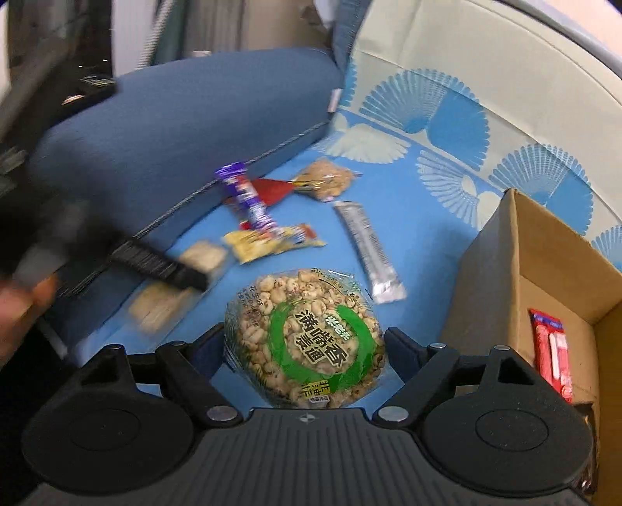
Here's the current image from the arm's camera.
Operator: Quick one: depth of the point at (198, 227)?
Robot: Looking through the camera, the point at (198, 227) is about 33.8 cm away.
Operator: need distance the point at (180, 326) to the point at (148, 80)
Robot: The straight-line distance between the point at (180, 326) and the point at (148, 80) is 26.1 cm.
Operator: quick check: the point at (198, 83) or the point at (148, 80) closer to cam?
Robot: Of the point at (198, 83) and the point at (148, 80), nearest the camera position is the point at (148, 80).
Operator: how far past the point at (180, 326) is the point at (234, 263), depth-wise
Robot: From the camera, the point at (234, 263) is more distant than the point at (180, 326) by 6.1 cm.
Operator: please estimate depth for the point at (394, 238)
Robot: Judging by eye, the point at (394, 238) is 37.5 cm from the camera.
